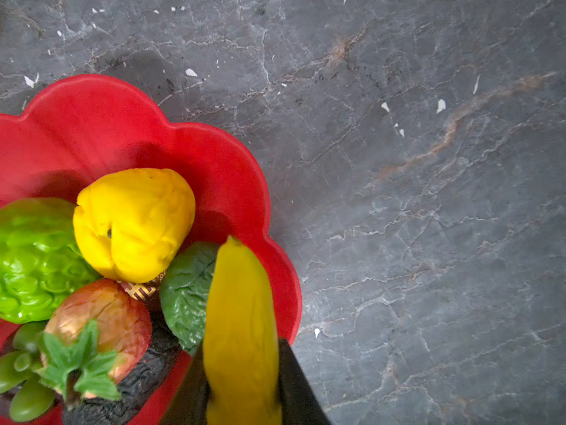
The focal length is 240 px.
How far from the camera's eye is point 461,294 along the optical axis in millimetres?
239

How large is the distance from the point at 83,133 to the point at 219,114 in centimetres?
9.7

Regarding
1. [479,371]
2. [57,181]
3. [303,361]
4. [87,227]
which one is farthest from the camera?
[479,371]

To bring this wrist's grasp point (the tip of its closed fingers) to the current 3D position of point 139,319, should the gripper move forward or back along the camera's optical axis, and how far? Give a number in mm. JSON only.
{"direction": "forward", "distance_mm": 34}

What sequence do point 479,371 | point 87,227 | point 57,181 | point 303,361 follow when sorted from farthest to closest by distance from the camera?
point 479,371 → point 303,361 → point 57,181 → point 87,227

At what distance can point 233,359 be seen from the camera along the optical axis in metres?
0.065

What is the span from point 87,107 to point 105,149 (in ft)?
0.099

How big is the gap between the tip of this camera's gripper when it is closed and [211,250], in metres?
0.071

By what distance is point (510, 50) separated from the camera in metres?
0.232

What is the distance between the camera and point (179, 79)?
0.180 m

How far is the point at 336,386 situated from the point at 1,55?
0.377 metres

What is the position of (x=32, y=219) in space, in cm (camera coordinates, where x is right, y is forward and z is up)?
(-14.4, 11.6, -0.4)

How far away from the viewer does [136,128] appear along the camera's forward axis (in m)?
0.146

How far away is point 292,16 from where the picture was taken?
0.195 m

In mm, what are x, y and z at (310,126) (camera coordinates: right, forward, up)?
(20, 203, 66)

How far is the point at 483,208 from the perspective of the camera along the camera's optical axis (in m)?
0.237

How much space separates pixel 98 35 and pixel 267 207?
0.609 ft

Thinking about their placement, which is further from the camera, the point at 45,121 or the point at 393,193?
the point at 393,193

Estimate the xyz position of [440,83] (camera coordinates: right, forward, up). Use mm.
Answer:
(128, 222, 101)

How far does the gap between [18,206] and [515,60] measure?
1.260 feet

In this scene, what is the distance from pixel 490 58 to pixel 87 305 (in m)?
0.340

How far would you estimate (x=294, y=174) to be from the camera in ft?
0.667

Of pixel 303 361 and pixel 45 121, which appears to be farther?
pixel 303 361

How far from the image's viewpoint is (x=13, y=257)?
4.17 inches

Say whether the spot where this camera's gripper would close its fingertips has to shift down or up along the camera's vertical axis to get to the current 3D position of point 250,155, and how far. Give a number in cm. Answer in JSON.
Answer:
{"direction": "up", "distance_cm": 8.3}

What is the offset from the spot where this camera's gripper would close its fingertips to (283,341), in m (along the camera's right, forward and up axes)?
(0.016, -0.003, 0.006)

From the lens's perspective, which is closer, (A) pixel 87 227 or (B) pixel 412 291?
(A) pixel 87 227
